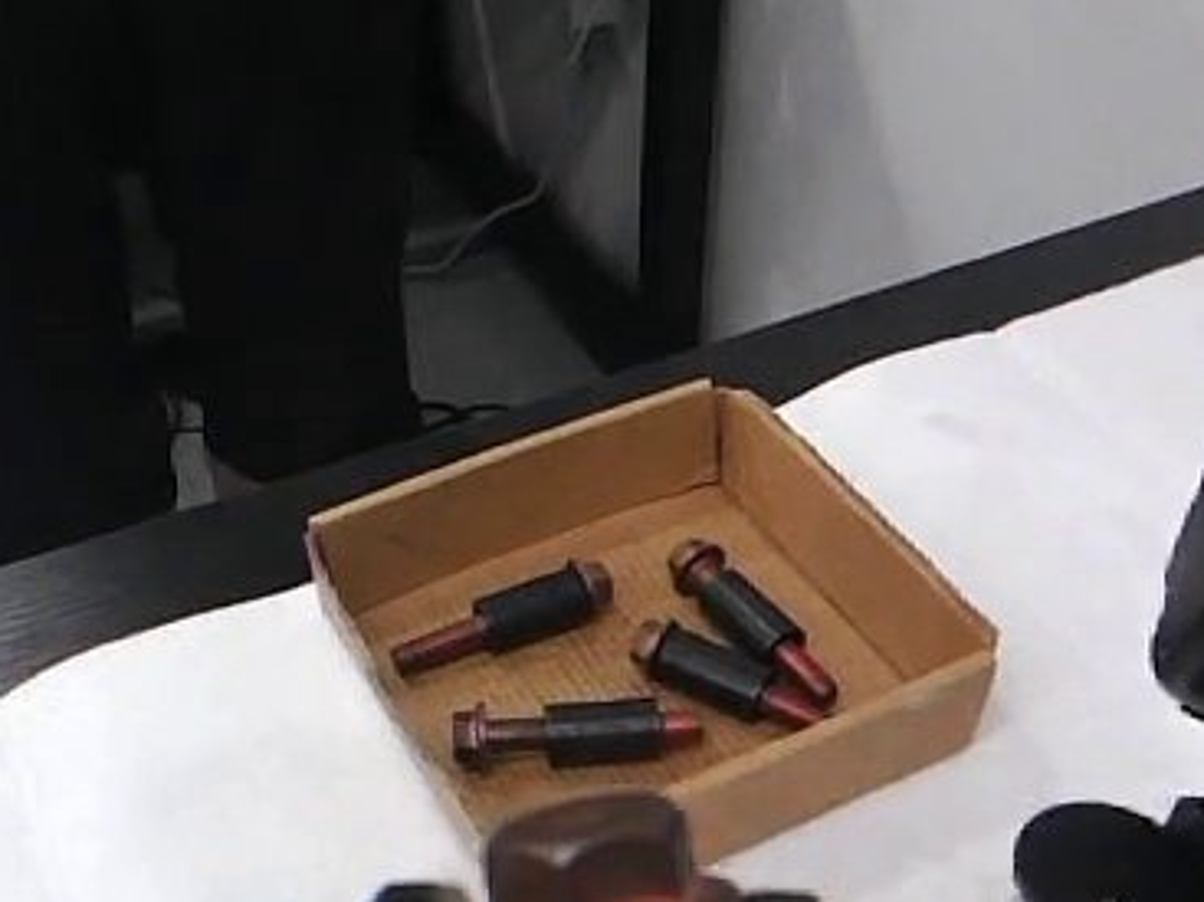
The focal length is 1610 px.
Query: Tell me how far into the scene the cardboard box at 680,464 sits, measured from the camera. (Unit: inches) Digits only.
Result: 22.4
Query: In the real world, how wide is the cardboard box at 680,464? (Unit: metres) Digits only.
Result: 0.165
